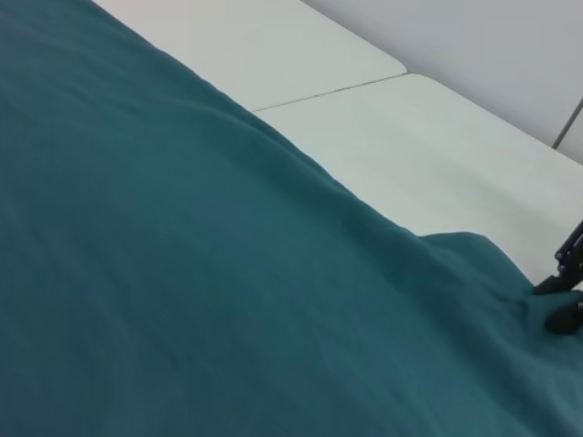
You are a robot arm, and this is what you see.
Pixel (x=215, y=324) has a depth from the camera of 38.5 centimetres.
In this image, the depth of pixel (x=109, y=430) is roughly 31.2 centimetres.
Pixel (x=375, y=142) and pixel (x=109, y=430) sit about 40.7 centimetres from each other.
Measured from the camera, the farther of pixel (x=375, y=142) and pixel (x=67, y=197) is pixel (x=375, y=142).
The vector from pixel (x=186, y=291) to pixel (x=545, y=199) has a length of 41.1 centimetres.
